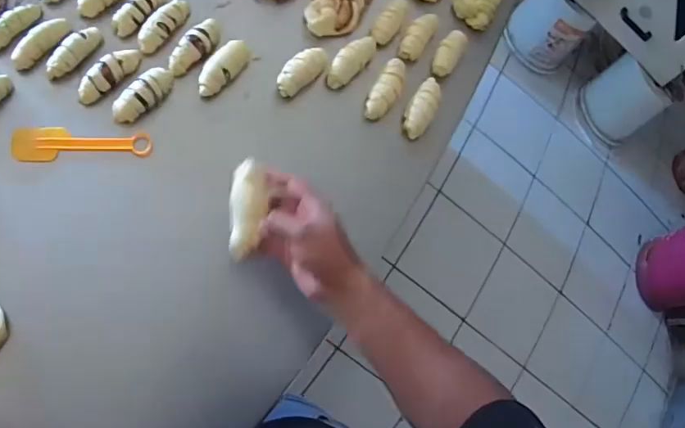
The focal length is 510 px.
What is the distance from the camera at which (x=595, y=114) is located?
190.7 centimetres

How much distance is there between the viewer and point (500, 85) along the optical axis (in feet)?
6.029

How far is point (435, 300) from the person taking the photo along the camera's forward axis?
157.3 centimetres

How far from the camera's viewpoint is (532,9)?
1758 millimetres

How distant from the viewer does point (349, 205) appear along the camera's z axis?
0.658 meters

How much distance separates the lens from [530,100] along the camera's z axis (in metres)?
1.858

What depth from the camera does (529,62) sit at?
73.83 inches

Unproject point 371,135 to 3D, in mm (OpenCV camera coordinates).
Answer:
(41, -107, 692)

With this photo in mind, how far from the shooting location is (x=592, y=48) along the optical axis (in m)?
2.076

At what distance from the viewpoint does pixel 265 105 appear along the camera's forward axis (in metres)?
0.658

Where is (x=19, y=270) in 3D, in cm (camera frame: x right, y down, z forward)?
(-37.6, 7.8, 50.6)

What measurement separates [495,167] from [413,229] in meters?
0.428

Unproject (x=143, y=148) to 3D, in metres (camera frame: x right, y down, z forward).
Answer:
(-0.250, -0.082, 0.595)
